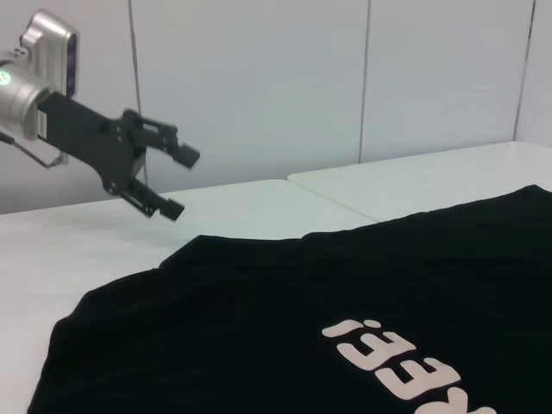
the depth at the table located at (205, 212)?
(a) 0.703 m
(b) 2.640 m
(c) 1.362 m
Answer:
(a) 0.703 m
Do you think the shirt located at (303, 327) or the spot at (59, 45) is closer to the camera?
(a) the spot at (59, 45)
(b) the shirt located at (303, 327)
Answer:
(b) the shirt located at (303, 327)
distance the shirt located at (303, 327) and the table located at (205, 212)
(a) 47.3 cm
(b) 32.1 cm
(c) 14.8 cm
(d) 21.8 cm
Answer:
(b) 32.1 cm
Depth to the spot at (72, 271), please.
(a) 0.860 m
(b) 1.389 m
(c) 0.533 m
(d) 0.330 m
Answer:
(c) 0.533 m
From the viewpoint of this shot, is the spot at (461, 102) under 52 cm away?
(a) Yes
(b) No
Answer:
(b) No
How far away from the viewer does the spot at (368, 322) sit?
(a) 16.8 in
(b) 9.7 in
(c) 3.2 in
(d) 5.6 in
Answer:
(a) 16.8 in
